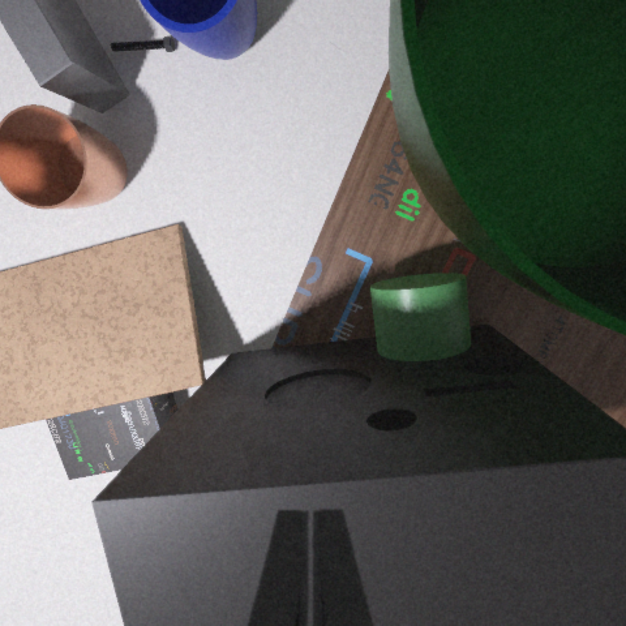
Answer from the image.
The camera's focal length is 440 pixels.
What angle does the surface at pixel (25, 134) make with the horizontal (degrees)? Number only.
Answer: 87
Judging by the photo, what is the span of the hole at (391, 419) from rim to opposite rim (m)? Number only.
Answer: 0.020
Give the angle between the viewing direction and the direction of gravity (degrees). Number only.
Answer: 13
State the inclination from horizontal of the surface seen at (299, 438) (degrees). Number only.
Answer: 90
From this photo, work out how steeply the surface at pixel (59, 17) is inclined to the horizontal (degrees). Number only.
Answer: 90
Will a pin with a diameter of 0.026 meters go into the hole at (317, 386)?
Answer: yes
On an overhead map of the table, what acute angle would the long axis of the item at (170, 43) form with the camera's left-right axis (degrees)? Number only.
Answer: 1
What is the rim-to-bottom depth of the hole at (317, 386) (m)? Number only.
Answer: 0.003
